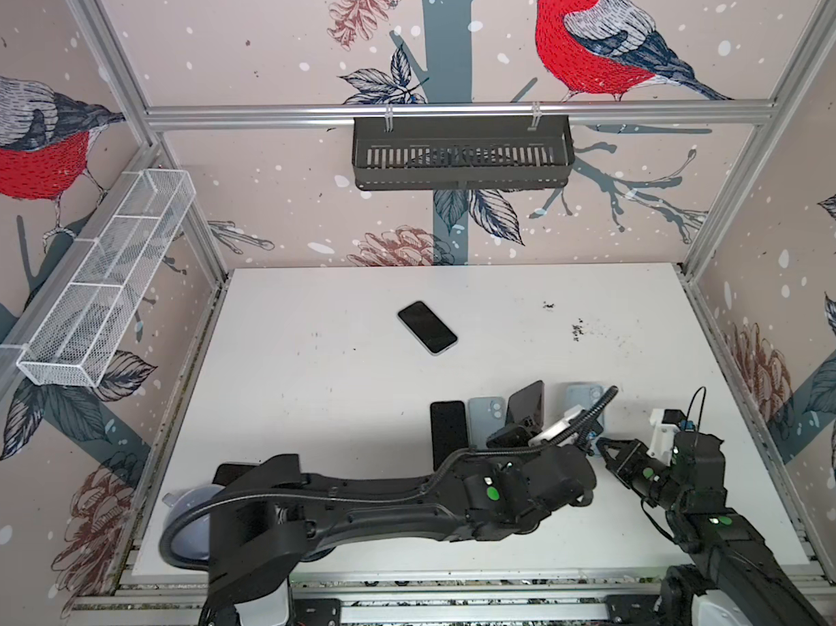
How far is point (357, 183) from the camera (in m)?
0.94
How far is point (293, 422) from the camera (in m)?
0.98
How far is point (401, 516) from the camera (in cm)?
48.4
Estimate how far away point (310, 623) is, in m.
0.74
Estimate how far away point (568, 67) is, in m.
0.93
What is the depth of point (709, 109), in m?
0.96
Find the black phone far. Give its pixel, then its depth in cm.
(434, 333), 114.7 cm
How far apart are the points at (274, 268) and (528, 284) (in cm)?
64.6
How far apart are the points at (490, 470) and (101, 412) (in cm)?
69.5
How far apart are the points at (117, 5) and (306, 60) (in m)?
0.31
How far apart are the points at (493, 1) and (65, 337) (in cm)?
87.0
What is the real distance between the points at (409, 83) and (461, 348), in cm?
54.9
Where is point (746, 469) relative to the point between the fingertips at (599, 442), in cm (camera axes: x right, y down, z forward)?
29.2, 6.4, 5.0
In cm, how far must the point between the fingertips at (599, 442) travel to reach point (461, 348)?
34.9
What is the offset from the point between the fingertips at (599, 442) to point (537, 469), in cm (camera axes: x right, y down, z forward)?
-17.7, -5.1, -31.0
